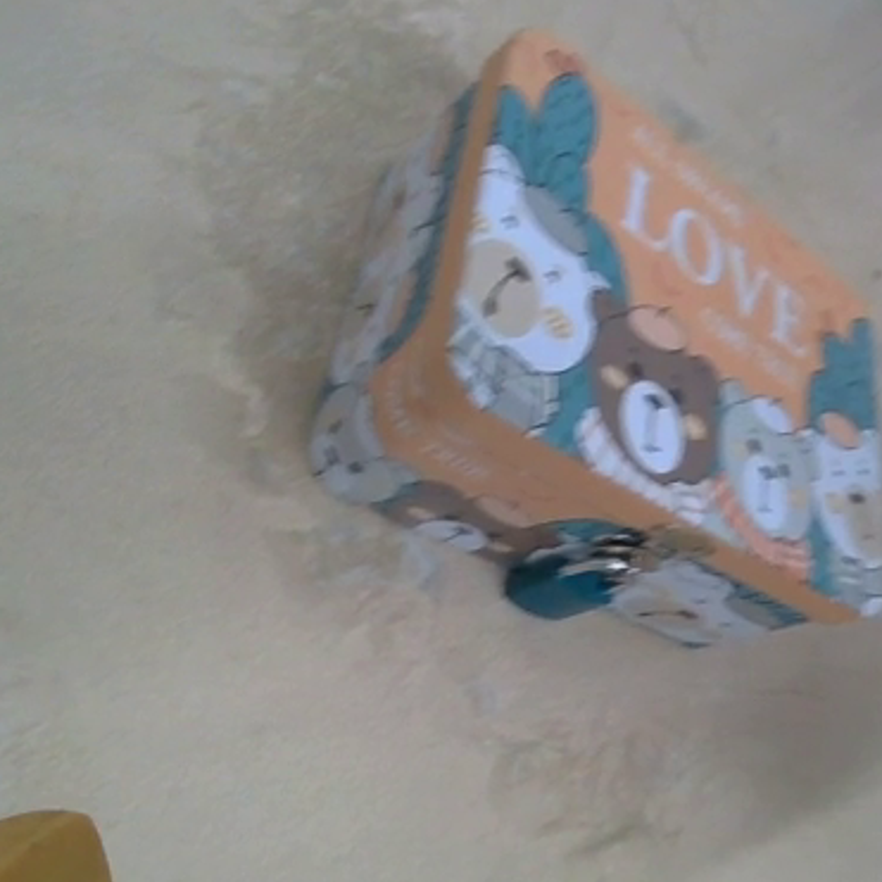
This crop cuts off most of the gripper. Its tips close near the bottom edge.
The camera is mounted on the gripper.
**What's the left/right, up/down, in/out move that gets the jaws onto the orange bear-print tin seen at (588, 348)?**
Estimate: 0.5 cm to the right, 0.4 cm up and 16.1 cm forward.

